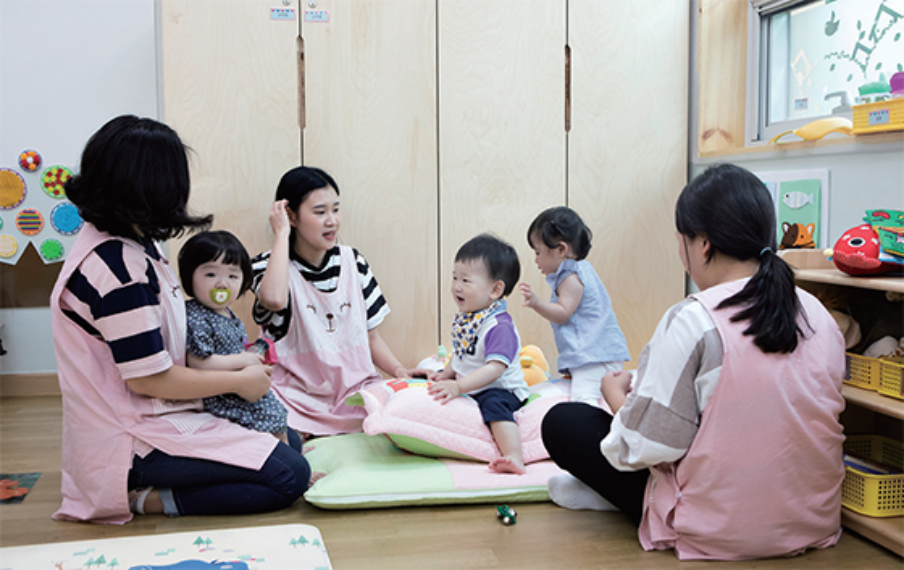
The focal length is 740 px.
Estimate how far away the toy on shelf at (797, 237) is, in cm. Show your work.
Opposite edges: (779, 246), (815, 246)
True span ≈ 12.7 cm
Span in the image = 815 − 779 = 36 px
Depth = focal length × true span / span in the image = 740 × 12.7 / 36 = 261.1 cm
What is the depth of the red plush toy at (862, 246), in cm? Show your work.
Opposite edges: (835, 265), (900, 265)
True span ≈ 15.9 cm
Span in the image = 900 − 835 = 65 px
Depth = focal length × true span / span in the image = 740 × 15.9 / 65 = 181.0 cm
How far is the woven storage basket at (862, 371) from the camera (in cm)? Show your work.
Opposite edges: (862, 355), (862, 388)
True span ≈ 8.3 cm
Span in the image = 388 − 355 = 33 px
Depth = focal length × true span / span in the image = 740 × 8.3 / 33 = 186.1 cm
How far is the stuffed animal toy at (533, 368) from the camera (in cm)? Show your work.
Opposite edges: (526, 345), (540, 383)
True span ≈ 15.3 cm
Span in the image = √((540 − 526)² + (383 − 345)²) = 40 px
Depth = focal length × true span / span in the image = 740 × 15.3 / 40 = 283.1 cm
